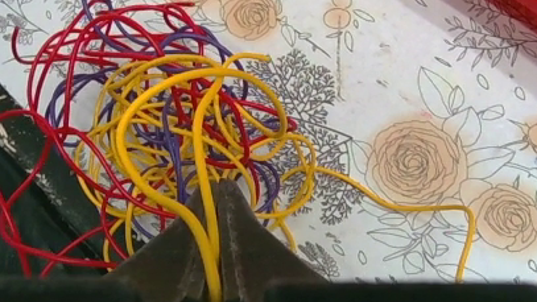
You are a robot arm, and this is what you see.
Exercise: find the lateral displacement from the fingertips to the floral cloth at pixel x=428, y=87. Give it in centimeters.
right 9.3 cm
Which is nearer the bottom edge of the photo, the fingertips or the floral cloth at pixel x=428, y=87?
the fingertips
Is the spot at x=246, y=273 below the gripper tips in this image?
yes
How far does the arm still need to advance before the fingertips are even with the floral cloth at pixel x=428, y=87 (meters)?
approximately 0.081 m
